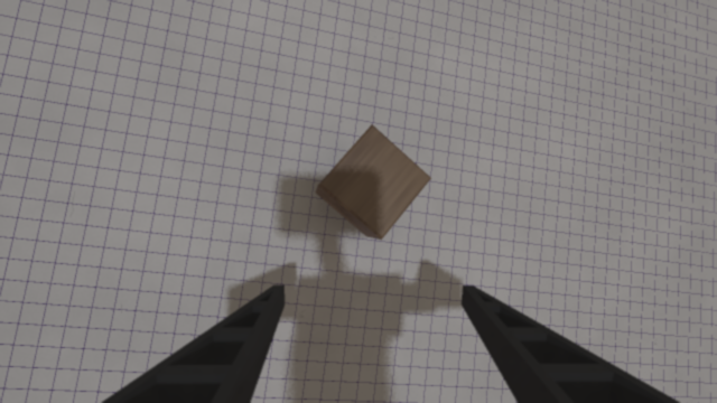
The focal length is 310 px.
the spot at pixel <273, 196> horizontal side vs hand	left
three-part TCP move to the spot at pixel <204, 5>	left: 3.8 in, up: 5.6 in and forward: 3.5 in
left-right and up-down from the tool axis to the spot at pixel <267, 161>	left: 2.4 in and up: 2.0 in
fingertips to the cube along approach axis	1.2 in
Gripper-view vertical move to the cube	up
